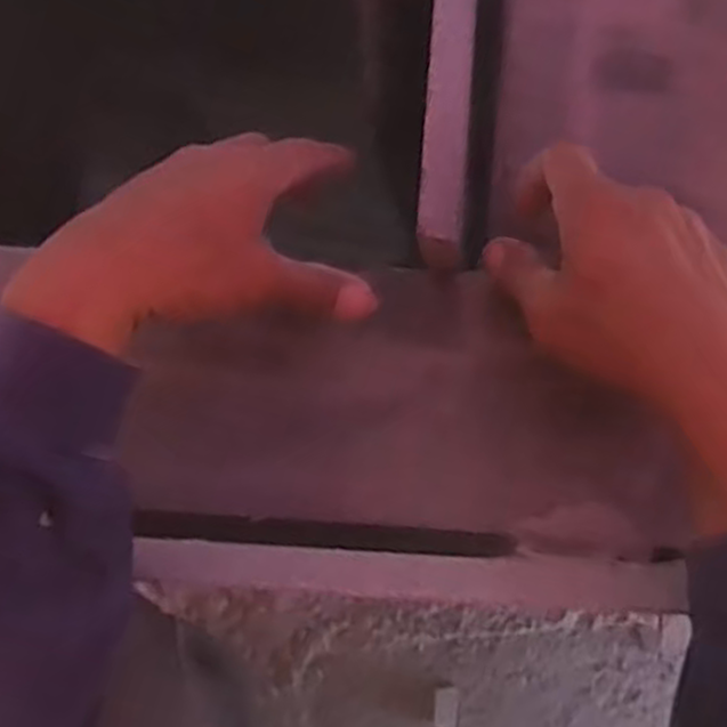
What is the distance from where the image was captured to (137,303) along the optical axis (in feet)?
1.198

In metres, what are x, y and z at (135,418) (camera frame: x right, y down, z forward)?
(-0.116, 0.027, 0.470)

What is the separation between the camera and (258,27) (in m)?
1.900

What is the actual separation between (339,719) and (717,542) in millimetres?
519

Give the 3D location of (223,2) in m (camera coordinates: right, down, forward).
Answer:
(-0.299, -0.771, 1.871)

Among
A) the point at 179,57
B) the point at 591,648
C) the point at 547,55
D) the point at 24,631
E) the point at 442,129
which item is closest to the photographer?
the point at 24,631

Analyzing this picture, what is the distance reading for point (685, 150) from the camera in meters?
0.473

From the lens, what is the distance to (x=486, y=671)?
78.4 centimetres

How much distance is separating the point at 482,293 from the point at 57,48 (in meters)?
1.699

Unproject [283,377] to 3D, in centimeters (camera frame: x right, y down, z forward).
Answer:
(-4.2, 0.7, 47.9)

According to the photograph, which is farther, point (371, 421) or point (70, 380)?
point (371, 421)

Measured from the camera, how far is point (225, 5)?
1877mm

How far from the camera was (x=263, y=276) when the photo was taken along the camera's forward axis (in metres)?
0.404

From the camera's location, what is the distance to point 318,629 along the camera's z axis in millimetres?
801

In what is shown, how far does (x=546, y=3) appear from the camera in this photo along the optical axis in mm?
508

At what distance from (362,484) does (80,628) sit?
0.165 m

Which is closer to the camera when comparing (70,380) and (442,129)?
(70,380)

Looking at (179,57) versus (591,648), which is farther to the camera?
(179,57)

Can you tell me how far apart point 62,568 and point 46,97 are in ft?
5.806

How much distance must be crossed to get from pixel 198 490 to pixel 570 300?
8.42 inches

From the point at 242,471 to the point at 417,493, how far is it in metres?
0.091

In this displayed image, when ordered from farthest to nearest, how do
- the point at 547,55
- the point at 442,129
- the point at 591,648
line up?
the point at 591,648, the point at 547,55, the point at 442,129

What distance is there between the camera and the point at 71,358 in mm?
347
